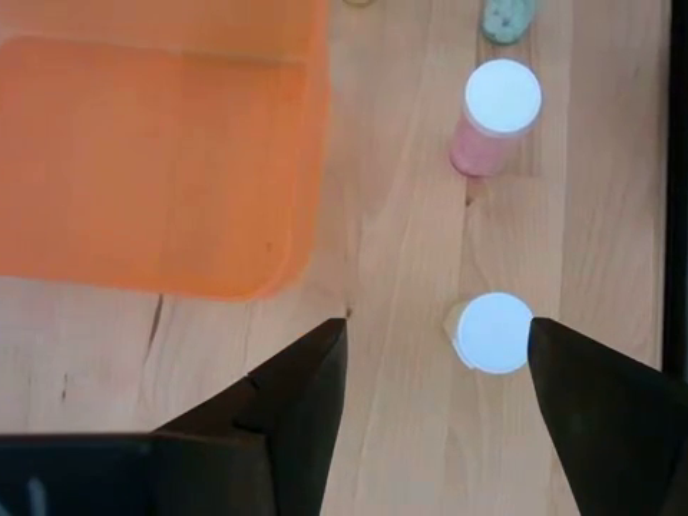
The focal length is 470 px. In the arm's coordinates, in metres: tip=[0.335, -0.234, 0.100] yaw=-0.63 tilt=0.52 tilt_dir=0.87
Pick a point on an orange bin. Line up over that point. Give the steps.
Orange bin: at (128, 112)
Where the gripper would land: (406, 342)
Gap right in the image ≈ -0.135 m
Gap up in the image ≈ 0.110 m
Image right, in the arm's axes = (cos(yaw), sin(yaw)) = (cos(-0.63), sin(-0.63)) = (0.808, -0.589)
Image up, in the arm's axes = (-sin(yaw), cos(yaw)) = (0.589, 0.808)
Move = gap right · image right + gap up · image up = -0.135 · (0.808, -0.589) + 0.110 · (0.589, 0.808) = (-0.044, 0.168) m
Goal = tip + move = (0.335, -0.234) + (-0.044, 0.168) = (0.291, -0.066) m
Length of the move = √((-0.044)² + 0.168²) = 0.174 m
Lined up before moving (within 0.02 m)? 0.174 ≥ 0.02, so no
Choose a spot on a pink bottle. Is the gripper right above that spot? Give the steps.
Pink bottle: at (500, 109)
Where the gripper would land: (406, 342)
Gap right in the image ≈ 0.029 m
Gap up in the image ≈ 0.079 m
Image right, in the arm's axes = (cos(yaw), sin(yaw)) = (cos(-0.63), sin(-0.63)) = (0.808, -0.589)
Image up, in the arm's axes = (-sin(yaw), cos(yaw)) = (0.589, 0.808)
Move = gap right · image right + gap up · image up = 0.029 · (0.808, -0.589) + 0.079 · (0.589, 0.808) = (0.070, 0.047) m
Goal = tip + move = (0.335, -0.234) + (0.070, 0.047) = (0.405, -0.187) m
Length of the move = √(0.070² + 0.047²) = 0.084 m
Lined up (within 0.02 m)? 0.084 ≥ 0.02, so no
